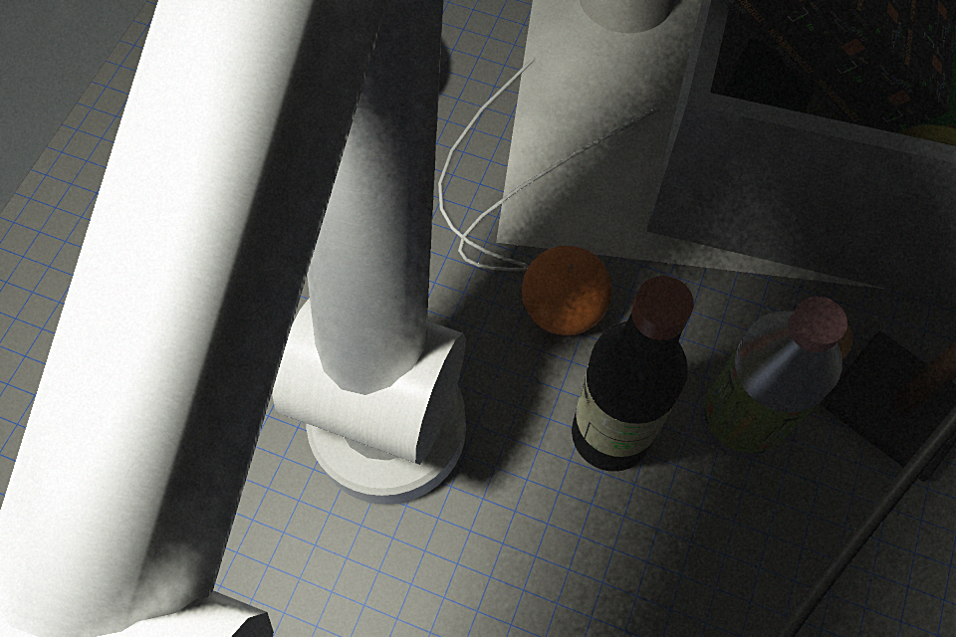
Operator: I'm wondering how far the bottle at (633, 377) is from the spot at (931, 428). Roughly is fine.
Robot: 284 millimeters.
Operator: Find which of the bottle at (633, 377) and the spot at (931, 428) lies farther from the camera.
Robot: The spot at (931, 428).
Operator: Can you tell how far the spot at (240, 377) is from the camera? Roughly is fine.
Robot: 276 millimeters.
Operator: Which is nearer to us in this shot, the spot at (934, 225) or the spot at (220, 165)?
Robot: The spot at (220, 165).
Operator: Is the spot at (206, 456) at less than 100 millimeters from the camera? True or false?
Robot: False.
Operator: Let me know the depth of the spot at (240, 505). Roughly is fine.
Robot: 681 millimeters.
